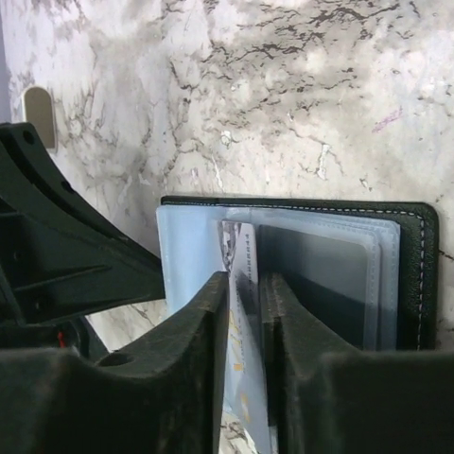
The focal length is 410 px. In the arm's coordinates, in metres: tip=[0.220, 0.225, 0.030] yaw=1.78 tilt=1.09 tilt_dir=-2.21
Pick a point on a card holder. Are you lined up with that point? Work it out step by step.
Card holder: at (411, 215)
Where the gripper would land, going straight down: (251, 279)
Gap right in the picture ≈ 0.055 m
Gap up in the picture ≈ 0.027 m
Picture right, in the arm's axes = (cos(yaw), sin(yaw)) = (cos(1.78), sin(1.78)) = (-0.208, 0.978)
Picture up, in the arm's axes = (-sin(yaw), cos(yaw)) = (-0.978, -0.208)
Move = gap right * picture right + gap up * picture up = 0.055 * (-0.208, 0.978) + 0.027 * (-0.978, -0.208) = (-0.038, 0.048) m
New position = tip + move = (0.220, 0.225) + (-0.038, 0.048) = (0.182, 0.273) m
Length of the move = sqrt((-0.038)^2 + 0.048^2) = 0.061 m
Lined up (within 0.02 m)? 0.061 >= 0.02, so no
